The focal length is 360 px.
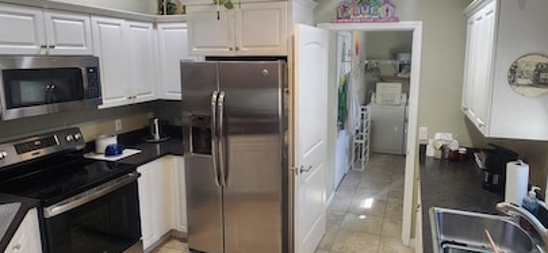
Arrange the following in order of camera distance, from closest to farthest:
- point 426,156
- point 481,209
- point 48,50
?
point 481,209 < point 48,50 < point 426,156

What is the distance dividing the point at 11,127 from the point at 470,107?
324 cm

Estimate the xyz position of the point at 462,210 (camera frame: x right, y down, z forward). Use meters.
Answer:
(1.10, 0.48, 2.03)

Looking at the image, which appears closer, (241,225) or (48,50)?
(48,50)

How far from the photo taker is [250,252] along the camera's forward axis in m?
3.05

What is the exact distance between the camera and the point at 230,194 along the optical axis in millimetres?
2989

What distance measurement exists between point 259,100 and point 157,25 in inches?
57.1

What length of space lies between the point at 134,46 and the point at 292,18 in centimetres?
149

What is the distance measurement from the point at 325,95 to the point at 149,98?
5.44ft

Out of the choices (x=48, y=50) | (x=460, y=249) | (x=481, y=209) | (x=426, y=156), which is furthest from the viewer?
(x=426, y=156)

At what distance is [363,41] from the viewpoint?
20.4 ft

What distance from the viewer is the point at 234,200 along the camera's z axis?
2.99 m

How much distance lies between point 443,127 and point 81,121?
10.2 feet

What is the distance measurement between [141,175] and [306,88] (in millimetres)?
1521

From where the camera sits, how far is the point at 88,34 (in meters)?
2.81

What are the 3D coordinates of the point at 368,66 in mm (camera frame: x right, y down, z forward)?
(1772, -1108, 6469)

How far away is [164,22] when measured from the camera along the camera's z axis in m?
3.41

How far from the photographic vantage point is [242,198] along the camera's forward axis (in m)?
2.96

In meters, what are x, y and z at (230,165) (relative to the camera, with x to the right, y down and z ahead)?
(-0.34, 0.31, 2.91)

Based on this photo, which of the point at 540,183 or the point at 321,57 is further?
the point at 321,57

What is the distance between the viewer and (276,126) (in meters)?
2.74

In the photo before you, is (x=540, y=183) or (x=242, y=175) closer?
(x=540, y=183)

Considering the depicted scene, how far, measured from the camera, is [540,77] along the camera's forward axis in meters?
1.74
